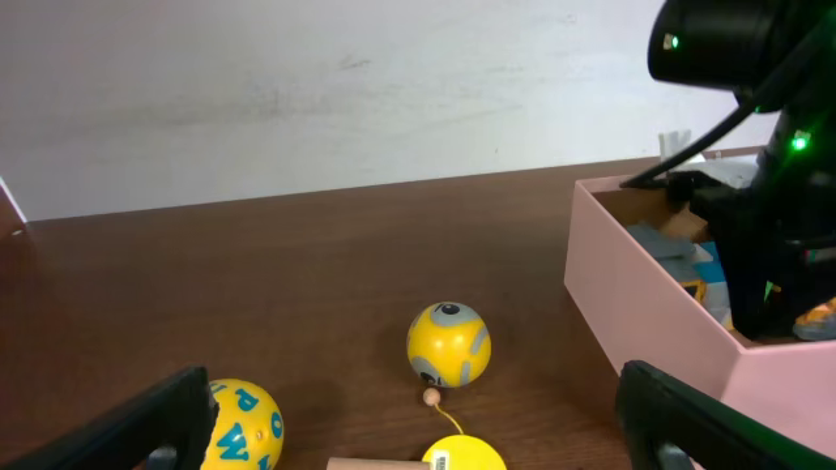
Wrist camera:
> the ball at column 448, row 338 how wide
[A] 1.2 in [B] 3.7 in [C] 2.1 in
[C]
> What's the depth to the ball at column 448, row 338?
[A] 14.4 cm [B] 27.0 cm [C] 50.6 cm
[B]
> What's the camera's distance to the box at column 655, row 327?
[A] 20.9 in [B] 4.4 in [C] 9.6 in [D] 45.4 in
[C]
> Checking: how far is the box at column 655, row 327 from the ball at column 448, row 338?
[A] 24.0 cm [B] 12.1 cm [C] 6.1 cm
[B]
